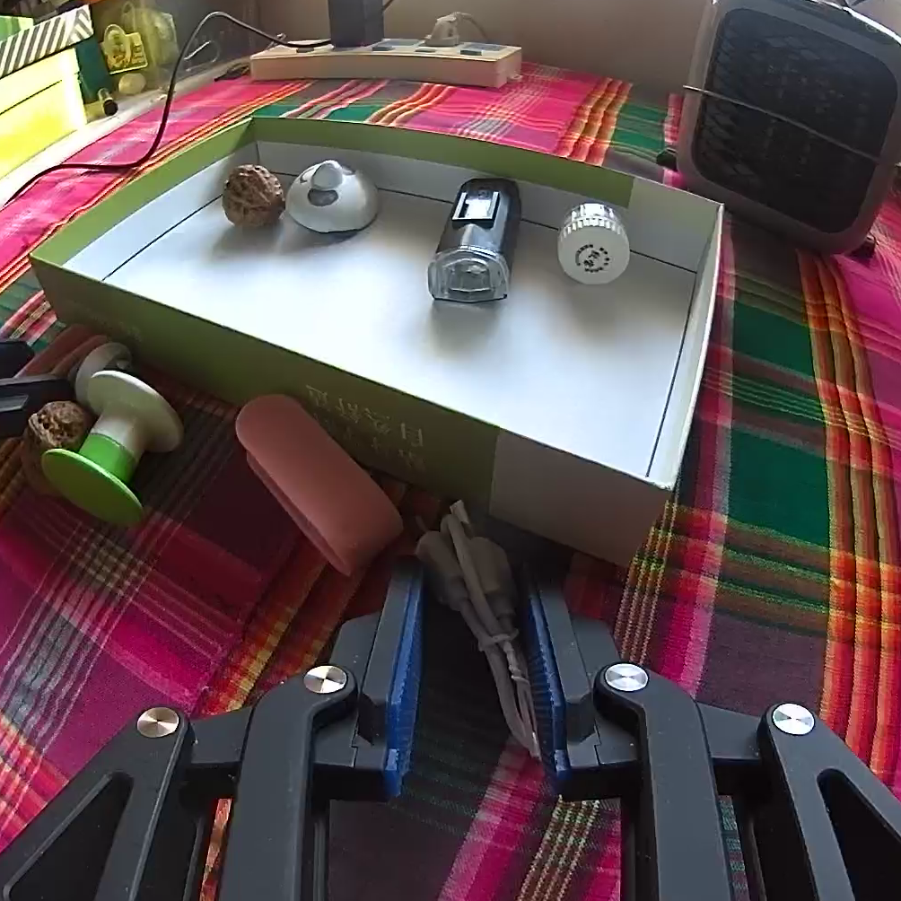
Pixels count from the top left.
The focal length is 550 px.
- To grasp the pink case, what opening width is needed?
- 0.8 inches
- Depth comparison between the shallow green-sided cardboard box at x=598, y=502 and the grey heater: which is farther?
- the grey heater
